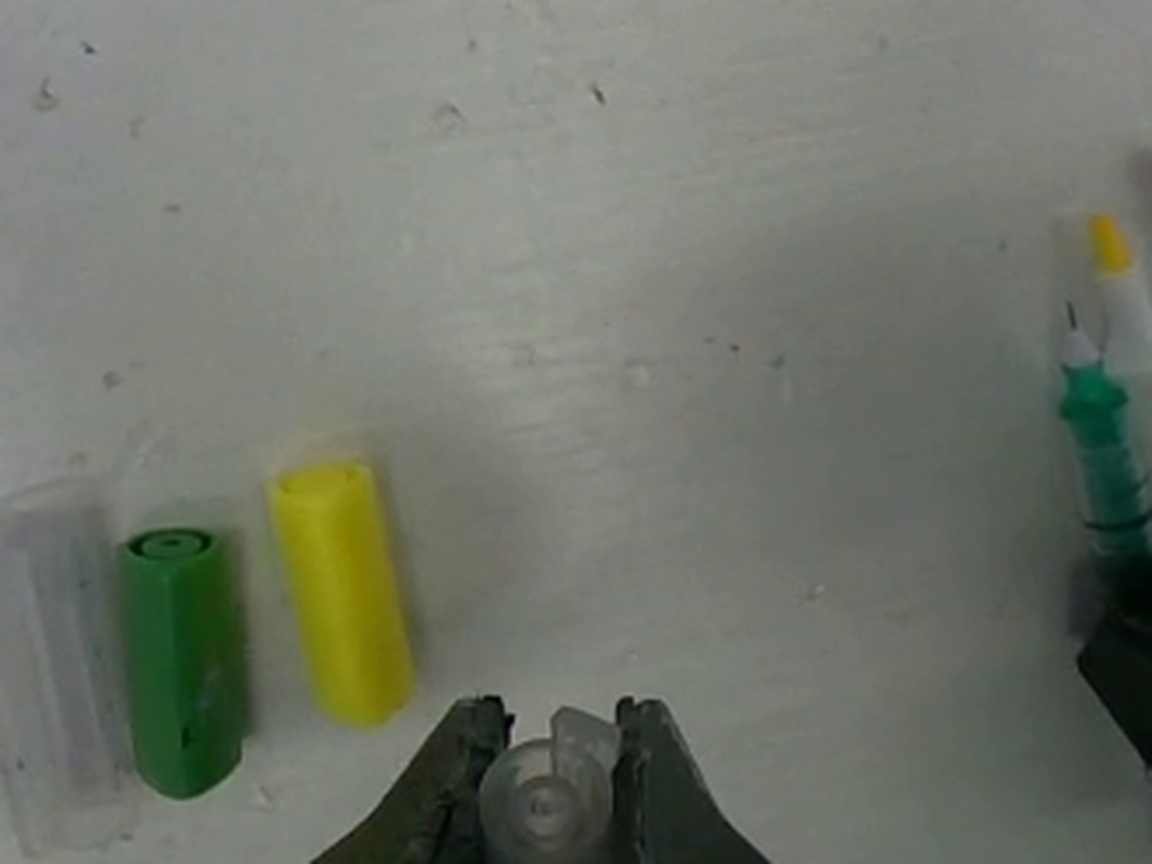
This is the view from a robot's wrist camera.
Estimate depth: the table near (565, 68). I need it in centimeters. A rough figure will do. Depth: 15 cm.
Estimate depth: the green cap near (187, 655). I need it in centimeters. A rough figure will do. Depth: 16 cm.
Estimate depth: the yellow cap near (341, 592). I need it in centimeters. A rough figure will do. Depth: 16 cm.
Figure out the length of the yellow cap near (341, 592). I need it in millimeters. 33 mm.
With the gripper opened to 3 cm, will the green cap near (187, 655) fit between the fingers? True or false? true
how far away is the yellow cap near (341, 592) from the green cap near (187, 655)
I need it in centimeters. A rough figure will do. 2 cm or so.
